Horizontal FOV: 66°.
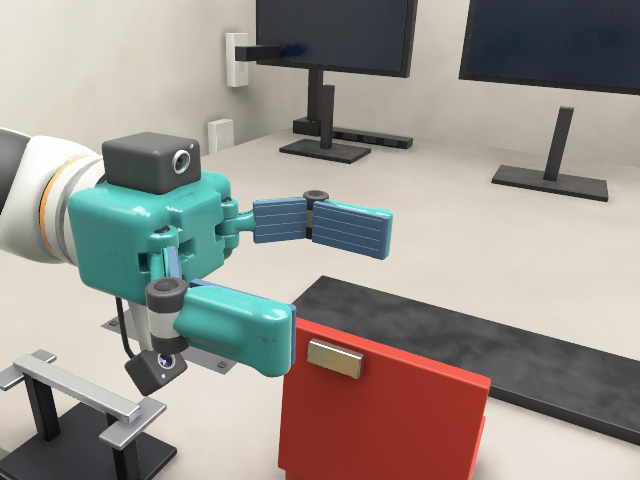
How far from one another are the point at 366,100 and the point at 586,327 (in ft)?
6.42

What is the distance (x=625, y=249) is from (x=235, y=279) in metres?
0.81

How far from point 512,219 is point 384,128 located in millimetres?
1457

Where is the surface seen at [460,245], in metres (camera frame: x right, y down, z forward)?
(0.289, 0.011, 1.019)

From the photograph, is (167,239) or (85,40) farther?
(85,40)

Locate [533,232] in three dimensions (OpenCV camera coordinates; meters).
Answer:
(0.474, -0.017, 1.101)

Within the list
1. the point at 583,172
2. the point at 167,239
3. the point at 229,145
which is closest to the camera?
the point at 167,239

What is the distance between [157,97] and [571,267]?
1.31m

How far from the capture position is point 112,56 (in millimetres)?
1423

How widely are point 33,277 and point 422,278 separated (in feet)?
2.17

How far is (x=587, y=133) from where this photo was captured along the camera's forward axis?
6.993 ft

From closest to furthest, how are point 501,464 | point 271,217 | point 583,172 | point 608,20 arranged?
point 271,217
point 501,464
point 608,20
point 583,172

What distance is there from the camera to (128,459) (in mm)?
450

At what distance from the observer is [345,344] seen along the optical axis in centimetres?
35.9

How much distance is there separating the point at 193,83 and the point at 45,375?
1.47 m

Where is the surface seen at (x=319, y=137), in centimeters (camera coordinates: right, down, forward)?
(-0.2, -39.1, 189.1)

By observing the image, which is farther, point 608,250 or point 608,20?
point 608,20

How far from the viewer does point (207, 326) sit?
175 mm

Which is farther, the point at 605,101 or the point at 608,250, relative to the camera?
the point at 605,101

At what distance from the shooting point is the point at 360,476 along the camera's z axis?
0.39 metres

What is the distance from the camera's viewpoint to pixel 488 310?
2.594ft

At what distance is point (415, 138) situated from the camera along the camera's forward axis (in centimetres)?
194.8

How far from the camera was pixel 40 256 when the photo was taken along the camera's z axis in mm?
272
